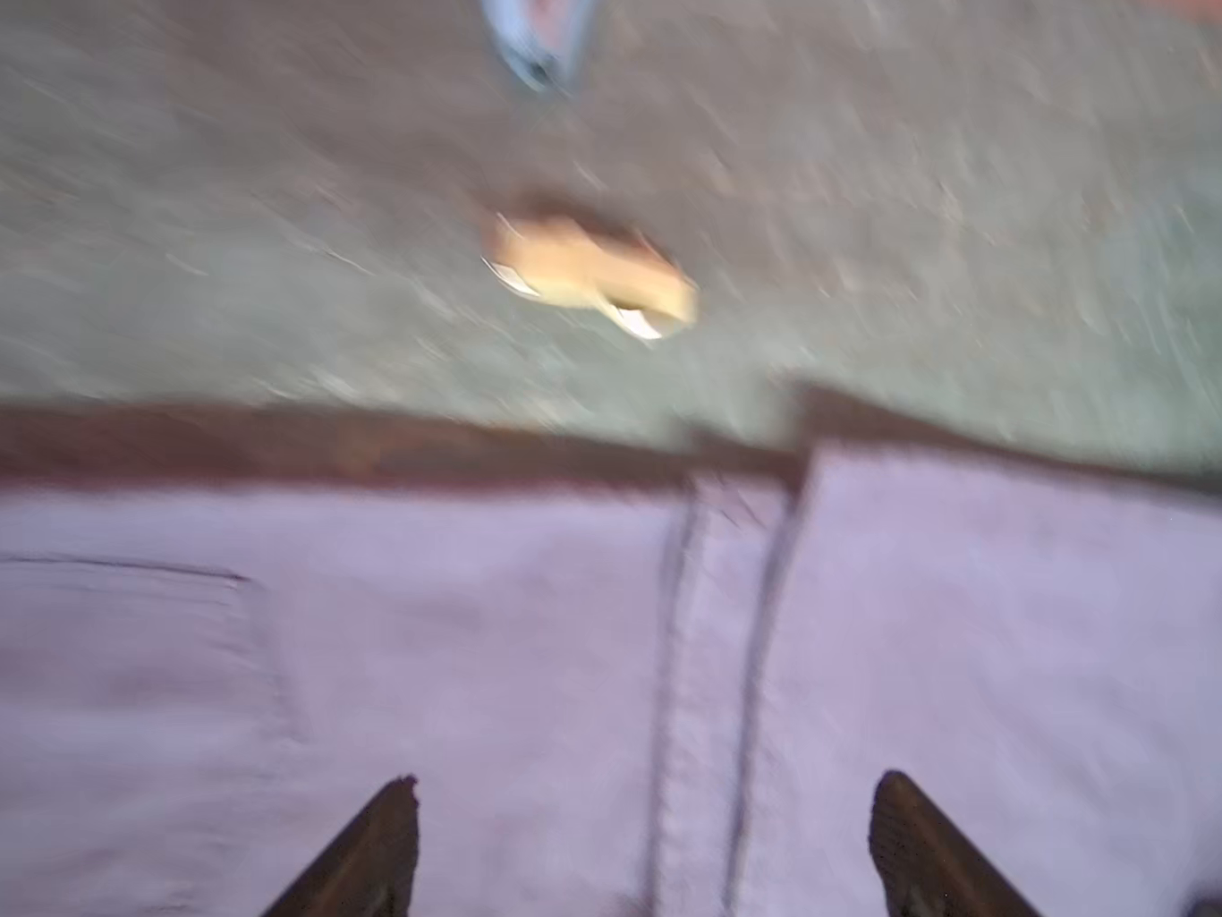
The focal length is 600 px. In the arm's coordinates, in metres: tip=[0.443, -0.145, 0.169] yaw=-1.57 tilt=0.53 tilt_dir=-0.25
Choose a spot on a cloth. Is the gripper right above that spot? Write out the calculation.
Cloth: pixel (112, 694)
Where the gripper would land: (585, 614)
Gap right in the picture ≈ -0.174 m
Gap up in the picture ≈ -0.023 m
Picture right, in the arm's axes = (cos(yaw), sin(yaw)) = (cos(-1.57), sin(-1.57)) = (0.001, -1.000)
Picture up, in the arm's axes = (-sin(yaw), cos(yaw)) = (1.000, 0.001)
Move = gap right * picture right + gap up * picture up = -0.174 * (0.001, -1.000) + (-0.023) * (1.000, 0.001) = (-0.023, 0.174) m
New position = tip + move = (0.443, -0.145) + (-0.023, 0.174) = (0.420, 0.029) m
Length of the move = sqrt((-0.023)^2 + 0.174^2) = 0.176 m
Lined up (within 0.02 m)? 0.176 >= 0.02, so no
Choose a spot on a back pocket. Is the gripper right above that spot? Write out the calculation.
Back pocket: pixel (40, 724)
Where the gripper would land: (585, 614)
Gap right in the picture ≈ -0.197 m
Gap up in the picture ≈ -0.032 m
Picture right, in the arm's axes = (cos(yaw), sin(yaw)) = (cos(-1.57), sin(-1.57)) = (0.001, -1.000)
Picture up, in the arm's axes = (-sin(yaw), cos(yaw)) = (1.000, 0.001)
Move = gap right * picture right + gap up * picture up = -0.197 * (0.001, -1.000) + (-0.032) * (1.000, 0.001) = (-0.032, 0.197) m
New position = tip + move = (0.443, -0.145) + (-0.032, 0.197) = (0.411, 0.052) m
Length of the move = sqrt((-0.032)^2 + 0.197^2) = 0.200 m
Lined up (within 0.02 m)? 0.200 >= 0.02, so no
